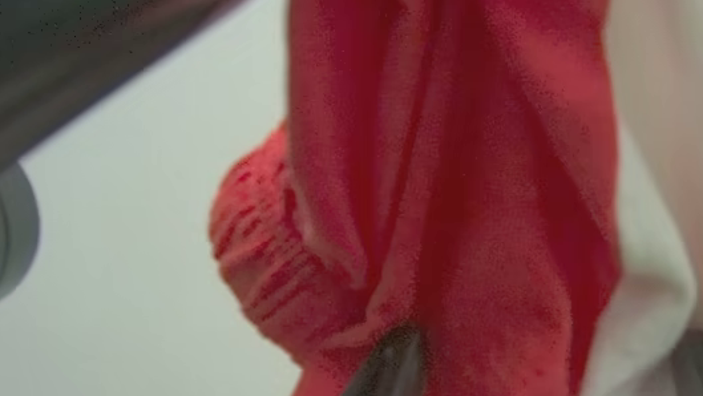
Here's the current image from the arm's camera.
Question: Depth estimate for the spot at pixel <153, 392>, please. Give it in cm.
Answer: 56.2 cm.

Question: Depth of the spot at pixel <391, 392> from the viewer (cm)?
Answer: 9.1 cm.

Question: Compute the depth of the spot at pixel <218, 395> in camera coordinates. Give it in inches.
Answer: 23.4 in.

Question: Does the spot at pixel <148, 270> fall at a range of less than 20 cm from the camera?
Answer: Nope.

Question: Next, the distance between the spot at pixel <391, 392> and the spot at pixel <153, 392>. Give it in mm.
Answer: 515 mm.

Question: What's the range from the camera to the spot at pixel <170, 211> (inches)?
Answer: 21.8 in.

